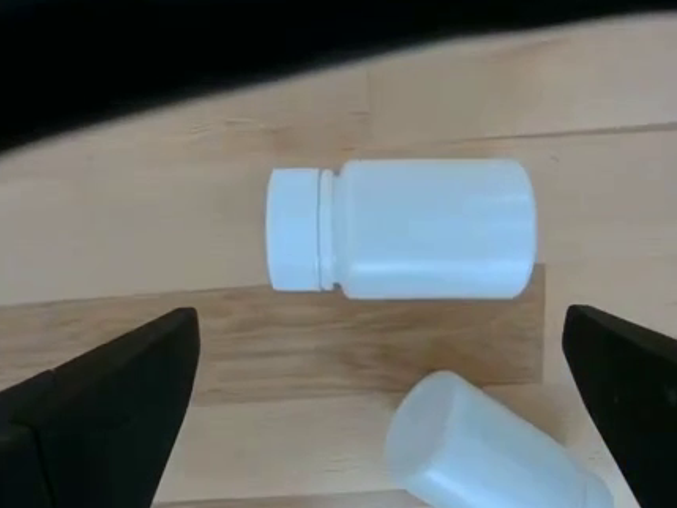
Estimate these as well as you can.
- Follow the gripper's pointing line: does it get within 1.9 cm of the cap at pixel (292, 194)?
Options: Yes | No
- No
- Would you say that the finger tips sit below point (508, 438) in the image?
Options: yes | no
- no
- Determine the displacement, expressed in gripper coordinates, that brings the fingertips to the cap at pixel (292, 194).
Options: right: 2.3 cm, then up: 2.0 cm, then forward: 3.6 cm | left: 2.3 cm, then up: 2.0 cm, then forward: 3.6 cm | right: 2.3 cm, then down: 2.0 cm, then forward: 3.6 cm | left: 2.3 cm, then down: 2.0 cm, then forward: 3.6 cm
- left: 2.3 cm, then up: 2.0 cm, then forward: 3.6 cm
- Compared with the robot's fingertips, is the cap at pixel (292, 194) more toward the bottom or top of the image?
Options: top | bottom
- top
